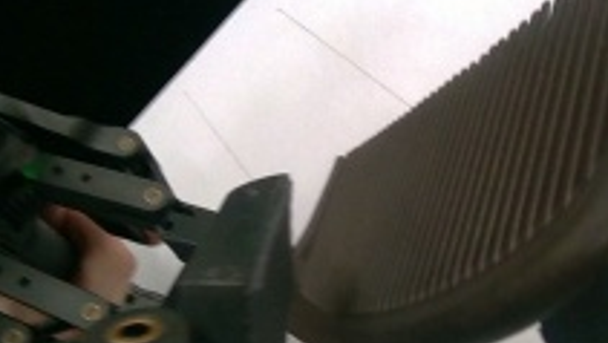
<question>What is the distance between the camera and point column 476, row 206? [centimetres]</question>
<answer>Estimated at 10 centimetres.</answer>
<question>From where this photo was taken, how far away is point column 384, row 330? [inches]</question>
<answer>Roughly 4 inches from the viewpoint.</answer>
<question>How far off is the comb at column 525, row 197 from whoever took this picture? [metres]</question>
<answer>Roughly 0.09 metres.</answer>
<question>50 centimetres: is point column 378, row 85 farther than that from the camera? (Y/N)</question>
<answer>N</answer>
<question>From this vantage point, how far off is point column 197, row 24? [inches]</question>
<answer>Approximately 38 inches.</answer>
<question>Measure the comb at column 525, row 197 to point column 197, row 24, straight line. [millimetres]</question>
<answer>That's roughly 933 millimetres.</answer>
